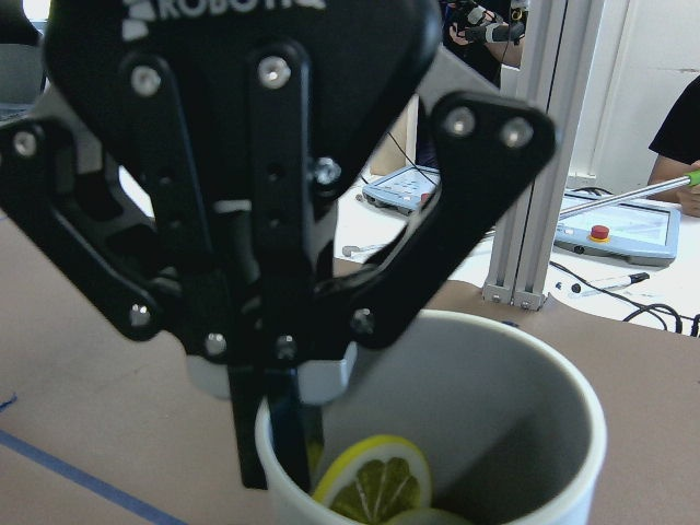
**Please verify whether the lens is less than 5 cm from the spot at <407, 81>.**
No

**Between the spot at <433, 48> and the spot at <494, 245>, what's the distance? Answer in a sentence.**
Going straight from the spot at <433, 48> to the spot at <494, 245> covers 48.9 cm.

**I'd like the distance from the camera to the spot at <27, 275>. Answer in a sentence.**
The spot at <27, 275> sits 66.7 cm from the camera.

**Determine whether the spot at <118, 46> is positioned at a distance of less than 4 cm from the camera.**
No

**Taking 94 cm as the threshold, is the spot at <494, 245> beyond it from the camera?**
No

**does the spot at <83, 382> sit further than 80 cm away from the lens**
No

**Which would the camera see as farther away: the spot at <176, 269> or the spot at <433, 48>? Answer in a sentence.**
For the spot at <176, 269> versus the spot at <433, 48>, the deeper object is the spot at <176, 269>.

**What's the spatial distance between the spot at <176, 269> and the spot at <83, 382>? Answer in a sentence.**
The direct distance between the spot at <176, 269> and the spot at <83, 382> works out to 44.4 cm.

